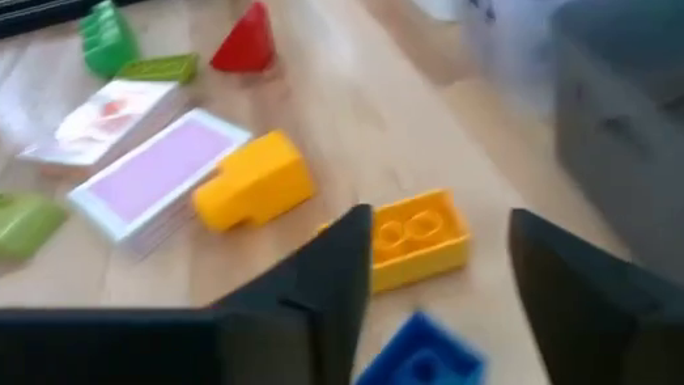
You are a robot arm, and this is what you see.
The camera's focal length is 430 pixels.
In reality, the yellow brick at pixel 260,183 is 42 mm wide.
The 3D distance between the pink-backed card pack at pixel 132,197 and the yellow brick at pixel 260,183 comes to 83 mm.
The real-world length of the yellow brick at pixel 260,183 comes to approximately 61 mm.
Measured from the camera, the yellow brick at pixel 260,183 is 223 mm away.
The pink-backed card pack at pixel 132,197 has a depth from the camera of 242 mm.
